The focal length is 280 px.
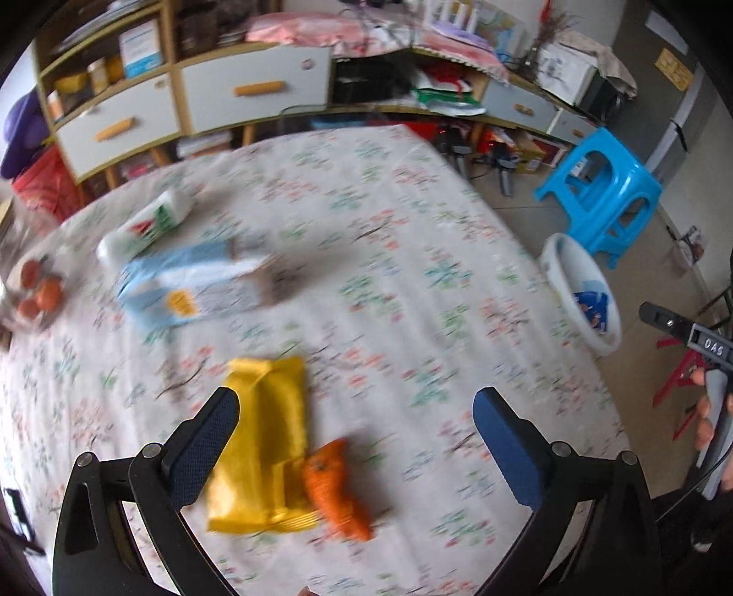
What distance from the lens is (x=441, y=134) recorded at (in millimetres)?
844

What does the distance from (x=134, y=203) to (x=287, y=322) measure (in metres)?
0.263

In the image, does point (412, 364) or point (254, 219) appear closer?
point (412, 364)

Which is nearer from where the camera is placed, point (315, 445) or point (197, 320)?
point (315, 445)

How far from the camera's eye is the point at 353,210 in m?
0.277

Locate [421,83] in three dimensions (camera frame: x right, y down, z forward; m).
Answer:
(0.206, -0.735, 0.684)

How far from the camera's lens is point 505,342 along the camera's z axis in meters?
0.229

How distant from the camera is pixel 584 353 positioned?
23.5 cm

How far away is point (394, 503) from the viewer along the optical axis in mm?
158

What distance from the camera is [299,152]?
1.035 feet

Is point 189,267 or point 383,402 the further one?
point 383,402

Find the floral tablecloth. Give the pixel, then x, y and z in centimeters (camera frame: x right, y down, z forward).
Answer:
(390, 256), at (2.9, -4.8, 25.5)

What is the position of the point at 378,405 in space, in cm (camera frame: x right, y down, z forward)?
(1.4, 6.8, 19.1)

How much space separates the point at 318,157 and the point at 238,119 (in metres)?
0.478

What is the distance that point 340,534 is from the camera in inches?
5.65

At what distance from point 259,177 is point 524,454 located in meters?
0.335

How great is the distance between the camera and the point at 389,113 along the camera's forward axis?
742 millimetres

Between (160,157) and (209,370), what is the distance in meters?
0.784
